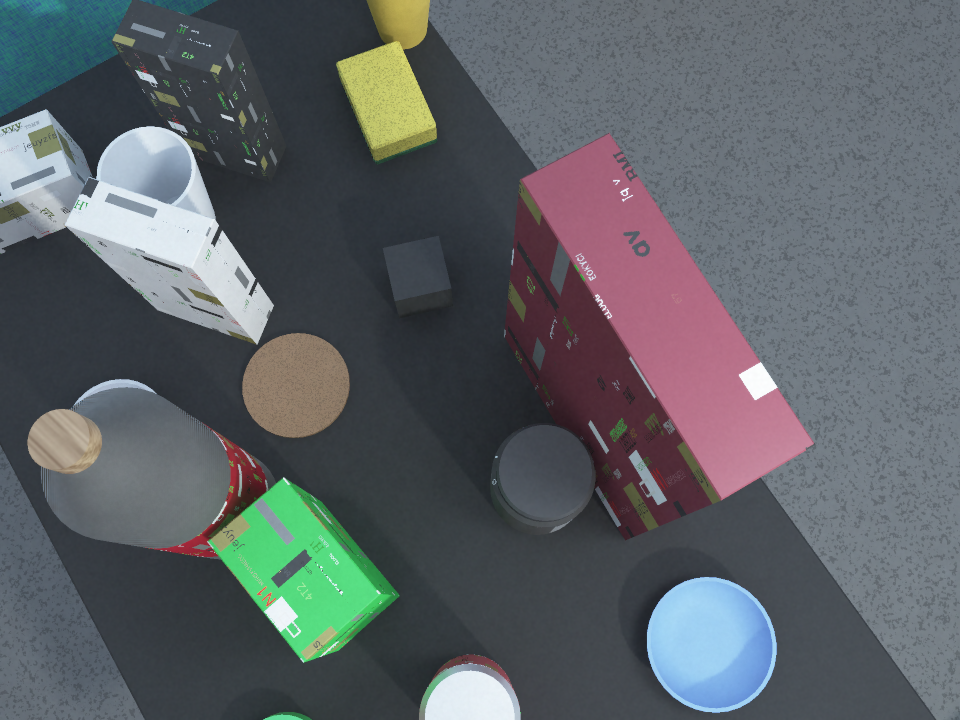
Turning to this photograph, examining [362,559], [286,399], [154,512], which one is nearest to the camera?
[154,512]

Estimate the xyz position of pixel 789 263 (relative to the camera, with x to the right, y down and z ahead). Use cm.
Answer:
(54.7, -17.1, 164.8)

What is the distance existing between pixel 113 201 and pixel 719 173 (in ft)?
4.231

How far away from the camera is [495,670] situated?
618mm

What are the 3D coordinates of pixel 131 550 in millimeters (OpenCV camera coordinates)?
(-279, 153, 747)

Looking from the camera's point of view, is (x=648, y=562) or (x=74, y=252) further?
(x=74, y=252)

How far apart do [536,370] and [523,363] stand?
3.9 cm

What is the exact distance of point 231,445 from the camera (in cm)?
64.8

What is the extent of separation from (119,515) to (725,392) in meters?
0.327

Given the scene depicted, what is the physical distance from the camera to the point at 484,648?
729 millimetres

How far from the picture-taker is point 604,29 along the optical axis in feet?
5.794

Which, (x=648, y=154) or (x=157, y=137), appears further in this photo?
(x=648, y=154)

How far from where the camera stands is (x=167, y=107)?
0.744 m

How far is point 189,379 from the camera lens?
2.567ft

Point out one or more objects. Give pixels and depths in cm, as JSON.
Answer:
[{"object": "box", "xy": [636, 346], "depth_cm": 47.4}]

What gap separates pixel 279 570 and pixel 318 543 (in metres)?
0.029

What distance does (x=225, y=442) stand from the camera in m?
0.629

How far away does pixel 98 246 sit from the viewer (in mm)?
642
